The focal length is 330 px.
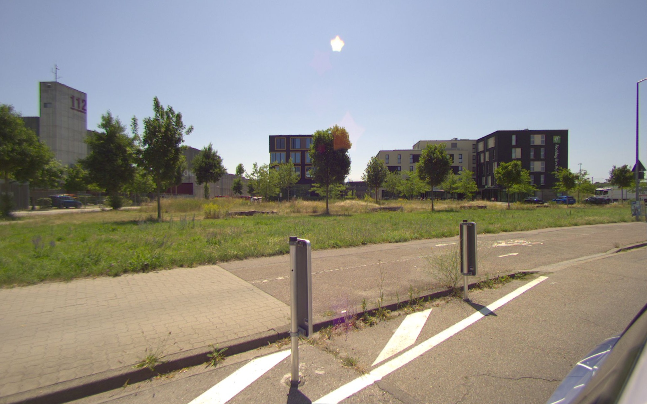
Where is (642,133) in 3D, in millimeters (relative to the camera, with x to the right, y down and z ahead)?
(19630, -3782, 20337)

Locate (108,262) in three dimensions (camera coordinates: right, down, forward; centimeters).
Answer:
(-391, 115, 622)

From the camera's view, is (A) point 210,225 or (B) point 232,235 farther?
(A) point 210,225

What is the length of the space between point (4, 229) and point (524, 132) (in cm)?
8884

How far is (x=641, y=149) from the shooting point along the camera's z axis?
66.8 feet

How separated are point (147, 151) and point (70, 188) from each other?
3176 centimetres

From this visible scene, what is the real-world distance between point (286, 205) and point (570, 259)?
25.0 m

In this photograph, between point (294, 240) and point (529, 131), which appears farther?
point (529, 131)

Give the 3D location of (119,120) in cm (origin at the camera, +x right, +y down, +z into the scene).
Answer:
(-1962, -736, 3290)

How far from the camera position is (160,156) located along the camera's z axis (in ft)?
70.0

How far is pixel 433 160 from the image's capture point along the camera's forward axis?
3204cm

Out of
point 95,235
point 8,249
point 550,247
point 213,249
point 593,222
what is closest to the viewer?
point 213,249

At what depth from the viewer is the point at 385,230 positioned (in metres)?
12.6

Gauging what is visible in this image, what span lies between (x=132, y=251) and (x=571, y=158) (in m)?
92.9

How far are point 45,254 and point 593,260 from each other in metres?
12.3

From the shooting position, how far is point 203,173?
51.7m

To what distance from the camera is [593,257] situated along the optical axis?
8189mm

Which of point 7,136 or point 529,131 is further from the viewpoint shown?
point 529,131

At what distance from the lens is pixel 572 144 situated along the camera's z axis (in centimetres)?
7625

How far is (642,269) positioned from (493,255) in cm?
268

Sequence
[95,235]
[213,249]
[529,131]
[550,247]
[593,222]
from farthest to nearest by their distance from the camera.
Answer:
[529,131], [593,222], [95,235], [550,247], [213,249]

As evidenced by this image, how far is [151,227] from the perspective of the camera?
47.0 feet

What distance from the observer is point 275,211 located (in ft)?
81.6
